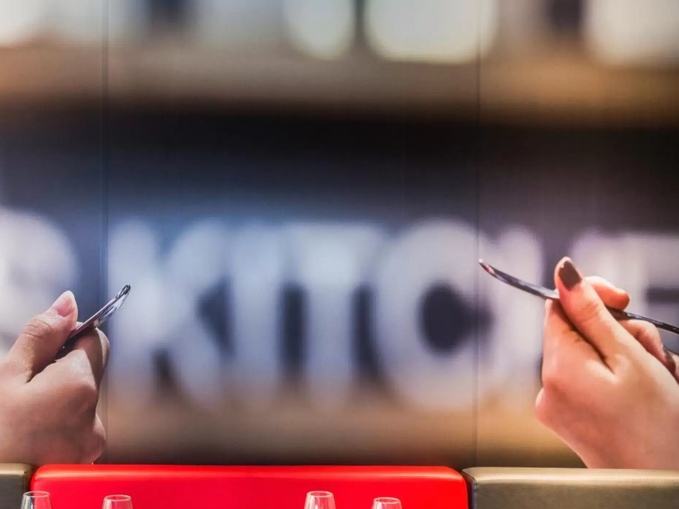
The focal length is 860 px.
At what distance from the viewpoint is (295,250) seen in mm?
2986

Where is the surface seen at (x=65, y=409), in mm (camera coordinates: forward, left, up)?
(2872, 935, -529)

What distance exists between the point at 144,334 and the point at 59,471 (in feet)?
1.73

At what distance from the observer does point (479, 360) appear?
3.03 meters

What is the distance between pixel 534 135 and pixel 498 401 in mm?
943

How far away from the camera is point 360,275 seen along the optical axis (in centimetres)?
299

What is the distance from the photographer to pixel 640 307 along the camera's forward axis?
3086 millimetres

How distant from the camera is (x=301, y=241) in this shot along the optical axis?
2988 millimetres

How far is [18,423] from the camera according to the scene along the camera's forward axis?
2.84 meters

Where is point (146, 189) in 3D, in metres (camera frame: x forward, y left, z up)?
(2.95, 0.67, 0.23)

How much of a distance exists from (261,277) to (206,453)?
635 millimetres

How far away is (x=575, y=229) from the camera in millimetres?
3098

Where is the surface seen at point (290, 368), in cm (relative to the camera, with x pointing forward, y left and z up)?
(296, 17, -39)

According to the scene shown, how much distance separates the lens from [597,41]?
314 cm

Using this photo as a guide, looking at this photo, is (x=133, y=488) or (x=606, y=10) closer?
(x=133, y=488)

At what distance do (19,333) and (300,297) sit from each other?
0.97 meters

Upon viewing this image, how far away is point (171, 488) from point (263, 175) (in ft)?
3.60

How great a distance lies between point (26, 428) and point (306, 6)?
1741 millimetres

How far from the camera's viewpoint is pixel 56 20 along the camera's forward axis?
2.96 meters
